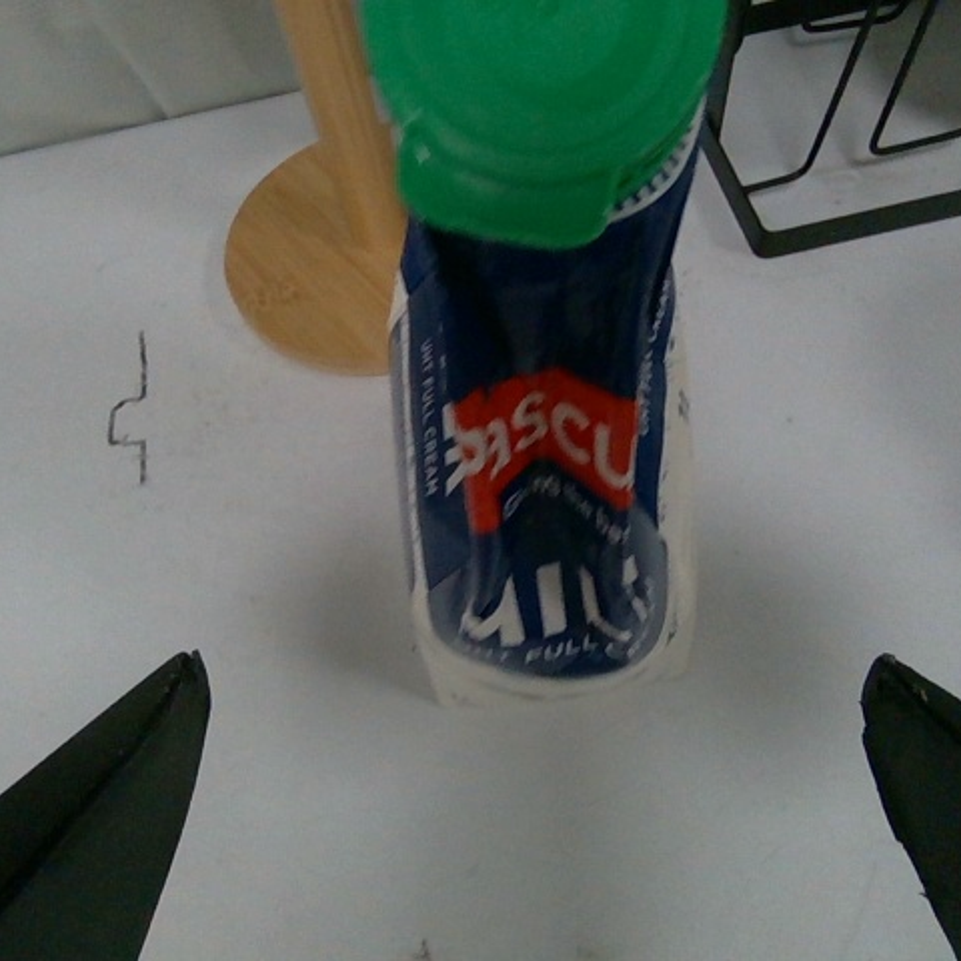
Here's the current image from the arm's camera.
1. Give the two-axis move, ignoring depth, that centers the gripper on the milk at (x=537, y=461). (in meters) Answer in a sentence.
Getting the TCP in line with the milk at (x=537, y=461) takes 0.002 m right and 0.025 m up.
2. How far in the gripper's pointing direction does the milk at (x=537, y=461) lie beyond the fingertips? (in meters) Answer in a sentence.
The axial distance from the jaws to the milk at (x=537, y=461) is 0.008 m.
